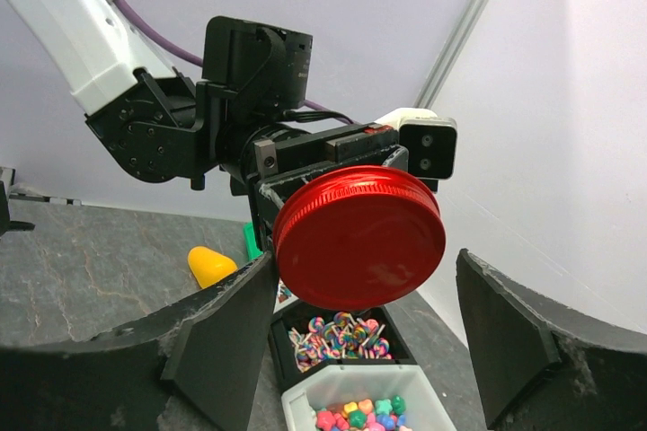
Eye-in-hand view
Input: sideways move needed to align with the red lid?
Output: 0.2cm to the left to line up with the red lid.
